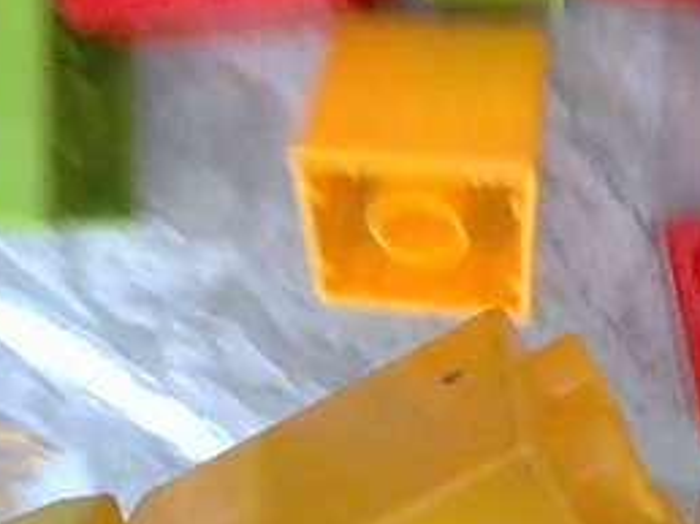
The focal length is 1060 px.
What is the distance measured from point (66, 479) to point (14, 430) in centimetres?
1.2

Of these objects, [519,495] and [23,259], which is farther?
[23,259]

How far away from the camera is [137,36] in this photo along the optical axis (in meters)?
0.167

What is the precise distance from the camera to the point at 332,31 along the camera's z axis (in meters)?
0.151

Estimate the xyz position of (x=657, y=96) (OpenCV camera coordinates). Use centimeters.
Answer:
(4.7, -2.5, 15.7)

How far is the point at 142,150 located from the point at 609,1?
0.078 metres

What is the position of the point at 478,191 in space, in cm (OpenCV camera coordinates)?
(1.8, -1.0, 14.5)

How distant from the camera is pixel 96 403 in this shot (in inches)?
6.96

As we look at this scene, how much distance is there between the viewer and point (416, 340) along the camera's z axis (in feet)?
0.546

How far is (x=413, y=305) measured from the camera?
154 mm

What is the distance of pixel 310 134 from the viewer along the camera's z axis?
13.8cm

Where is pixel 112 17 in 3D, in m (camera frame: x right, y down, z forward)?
(-0.032, -0.034, 0.144)

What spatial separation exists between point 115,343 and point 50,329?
0.011 m

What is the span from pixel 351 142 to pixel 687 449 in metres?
0.071

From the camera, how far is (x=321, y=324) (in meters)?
0.169

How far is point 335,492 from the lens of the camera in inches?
2.76

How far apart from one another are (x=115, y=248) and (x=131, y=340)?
0.60 inches

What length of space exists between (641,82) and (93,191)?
0.084 metres

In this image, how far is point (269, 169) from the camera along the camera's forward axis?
16.9 cm
